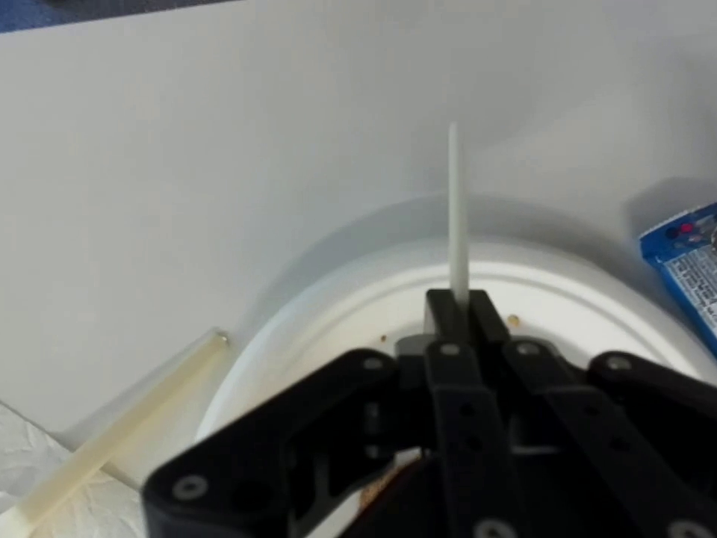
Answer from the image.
the spot at [613, 115] depth value (cm) = 25.7
camera-to-spot at [312, 286] distance (cm) = 21.4
camera range to the spot at [627, 495] (cm) = 7.5
